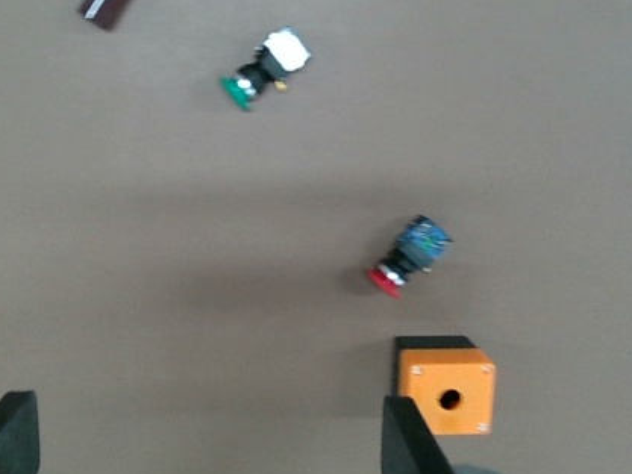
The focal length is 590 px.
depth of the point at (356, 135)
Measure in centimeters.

approx. 55.4 centimeters

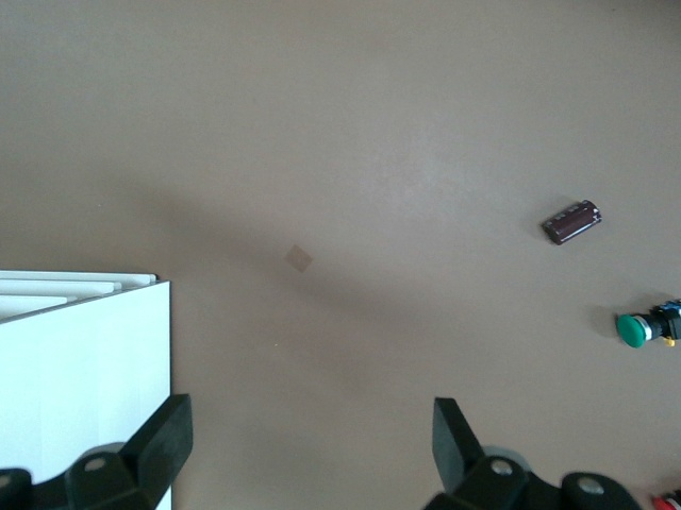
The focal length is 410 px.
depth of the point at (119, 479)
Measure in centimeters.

approx. 10.7 centimeters

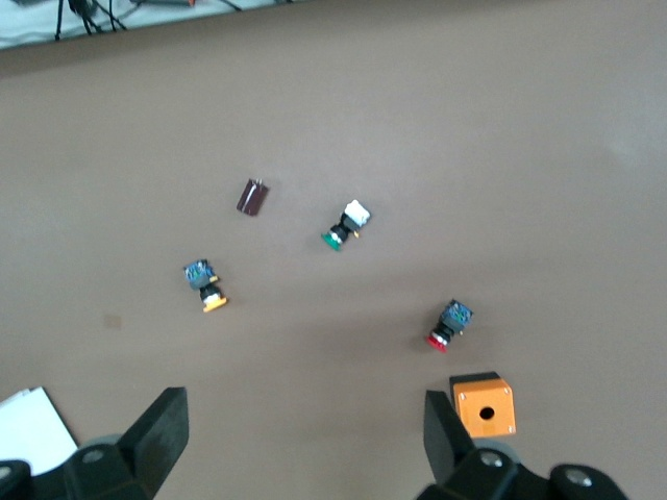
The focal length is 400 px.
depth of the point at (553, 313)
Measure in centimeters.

approx. 62.8 centimeters

